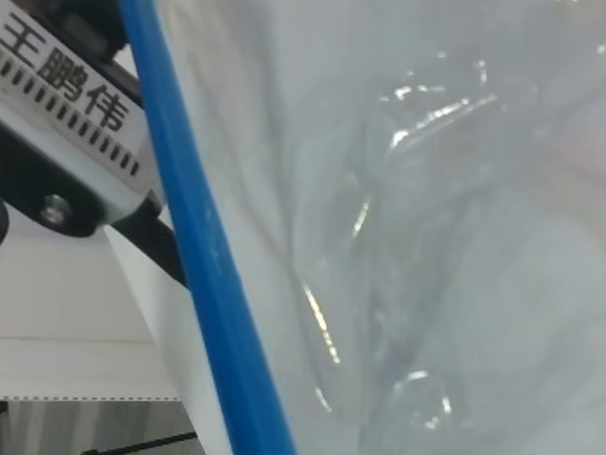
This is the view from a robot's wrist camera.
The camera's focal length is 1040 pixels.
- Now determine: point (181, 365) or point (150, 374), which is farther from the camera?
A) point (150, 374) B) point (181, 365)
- A) point (150, 374)
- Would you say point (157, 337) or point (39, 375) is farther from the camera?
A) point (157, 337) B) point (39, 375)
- B) point (39, 375)
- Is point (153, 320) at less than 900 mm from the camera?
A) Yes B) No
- A) Yes
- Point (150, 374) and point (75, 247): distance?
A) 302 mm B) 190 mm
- A) 302 mm
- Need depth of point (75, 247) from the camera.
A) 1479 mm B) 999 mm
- A) 1479 mm
